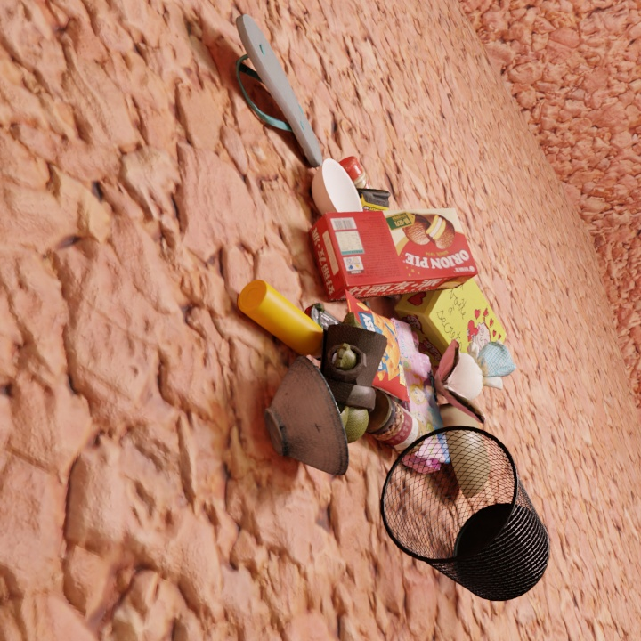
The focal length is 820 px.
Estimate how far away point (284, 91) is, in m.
1.144
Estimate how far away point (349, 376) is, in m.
0.927
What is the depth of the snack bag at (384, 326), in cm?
112.4
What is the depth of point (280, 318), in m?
0.951
